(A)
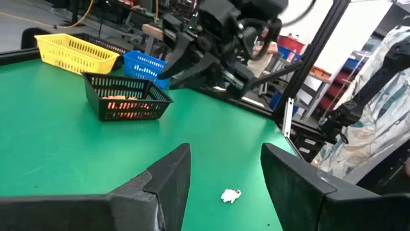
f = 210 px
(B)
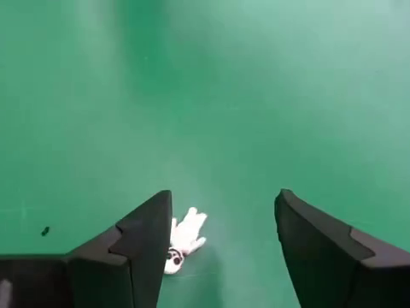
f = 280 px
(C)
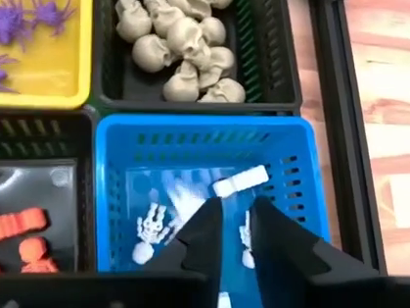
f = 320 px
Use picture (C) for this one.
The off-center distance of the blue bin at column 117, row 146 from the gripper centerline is 56 mm left.
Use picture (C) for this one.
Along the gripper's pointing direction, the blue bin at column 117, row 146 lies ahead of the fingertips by 53 mm.
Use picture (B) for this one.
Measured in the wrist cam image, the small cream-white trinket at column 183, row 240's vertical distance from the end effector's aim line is 33 mm down.
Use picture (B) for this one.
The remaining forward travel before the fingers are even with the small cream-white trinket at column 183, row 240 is 20 mm.
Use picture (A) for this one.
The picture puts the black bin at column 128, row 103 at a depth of 405 mm.
